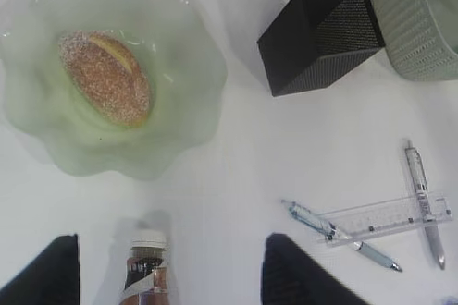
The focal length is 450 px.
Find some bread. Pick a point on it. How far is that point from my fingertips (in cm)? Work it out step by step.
Where the fingertips would meet: pixel (172, 267), depth ≈ 12.0 cm
Bread: pixel (104, 69), depth ≈ 42.5 cm
Ahead = object depth - fingertip depth = 42.5 - 12.0 = 30.5 cm
Right of the fingertips ≈ -5.8 cm
Down from the fingertips ≈ -10.5 cm
Distance = sqrt(ahead^2 + right^2 + down^2) = sqrt(30.5^2 + (-5.8)^2 + (-10.5)^2) = 32.8 cm
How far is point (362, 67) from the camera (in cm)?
55.0
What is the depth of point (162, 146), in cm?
46.0
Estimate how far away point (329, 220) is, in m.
0.49
